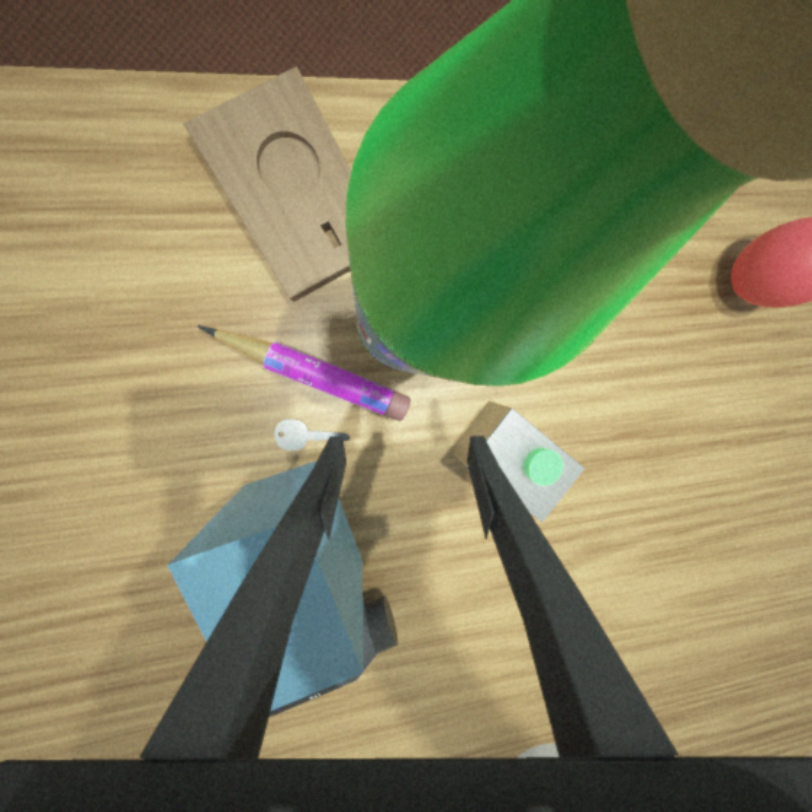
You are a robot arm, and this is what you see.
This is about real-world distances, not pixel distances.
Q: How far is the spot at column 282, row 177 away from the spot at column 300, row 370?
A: roughly 112mm
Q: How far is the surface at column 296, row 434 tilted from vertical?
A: roughly 90°
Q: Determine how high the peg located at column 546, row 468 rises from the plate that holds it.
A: roughly 6mm
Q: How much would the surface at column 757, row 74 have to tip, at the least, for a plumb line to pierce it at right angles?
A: roughly 90°
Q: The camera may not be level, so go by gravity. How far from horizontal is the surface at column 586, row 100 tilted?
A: roughly 90°
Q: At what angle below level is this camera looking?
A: roughly 78°
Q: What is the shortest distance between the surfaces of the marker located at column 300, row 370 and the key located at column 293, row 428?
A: roughly 23mm
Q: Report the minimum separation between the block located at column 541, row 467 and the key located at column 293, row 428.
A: roughly 73mm
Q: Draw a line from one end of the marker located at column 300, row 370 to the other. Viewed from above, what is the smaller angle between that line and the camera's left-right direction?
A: roughly 23°
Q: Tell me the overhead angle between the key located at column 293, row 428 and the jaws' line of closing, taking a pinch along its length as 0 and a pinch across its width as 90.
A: roughly 6°
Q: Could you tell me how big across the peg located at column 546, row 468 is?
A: roughly 23mm
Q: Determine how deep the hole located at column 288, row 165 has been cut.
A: roughly 5mm
